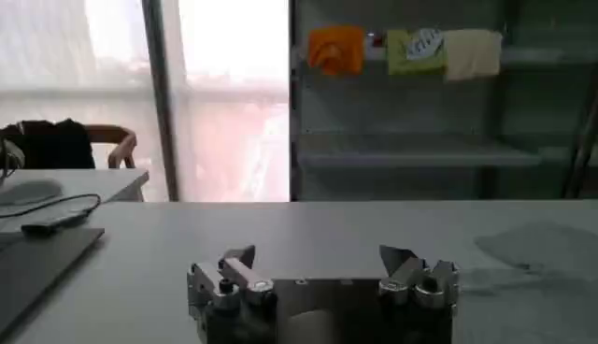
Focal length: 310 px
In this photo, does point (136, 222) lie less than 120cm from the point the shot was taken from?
yes

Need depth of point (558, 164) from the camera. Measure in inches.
42.4in

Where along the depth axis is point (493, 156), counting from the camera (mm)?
1123mm

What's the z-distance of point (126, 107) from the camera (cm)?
165.4cm

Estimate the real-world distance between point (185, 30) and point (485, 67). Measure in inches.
52.5in

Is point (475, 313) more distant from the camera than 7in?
yes

